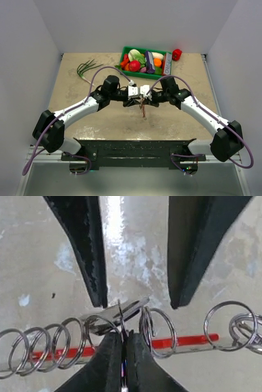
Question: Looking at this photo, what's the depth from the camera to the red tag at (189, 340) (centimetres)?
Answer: 31.6

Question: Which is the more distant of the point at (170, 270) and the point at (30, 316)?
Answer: point at (30, 316)

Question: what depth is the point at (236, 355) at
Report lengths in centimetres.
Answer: 32.3

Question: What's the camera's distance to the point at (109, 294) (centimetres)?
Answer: 30.8

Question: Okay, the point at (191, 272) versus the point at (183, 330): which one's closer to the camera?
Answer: point at (191, 272)

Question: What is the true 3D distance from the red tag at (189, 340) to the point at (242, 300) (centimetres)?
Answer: 6.2

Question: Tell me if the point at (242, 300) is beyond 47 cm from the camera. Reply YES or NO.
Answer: NO

